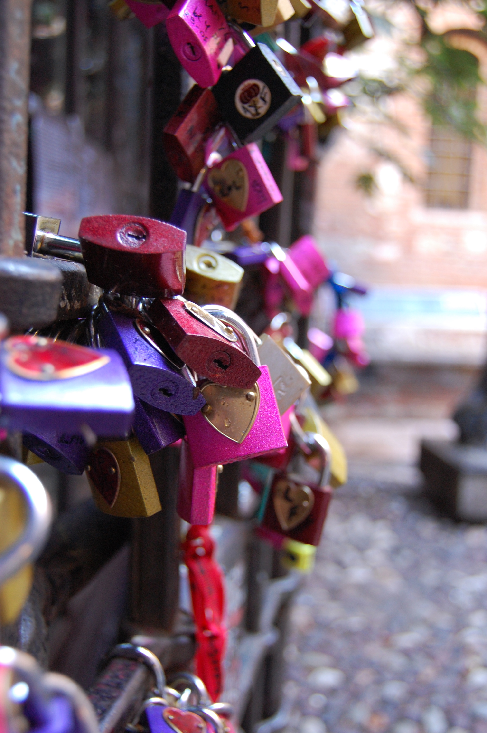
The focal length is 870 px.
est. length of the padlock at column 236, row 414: 49 millimeters.
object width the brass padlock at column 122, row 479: 31 millimeters.
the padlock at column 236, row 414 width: 33 millimeters.
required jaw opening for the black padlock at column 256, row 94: 37 millimeters.
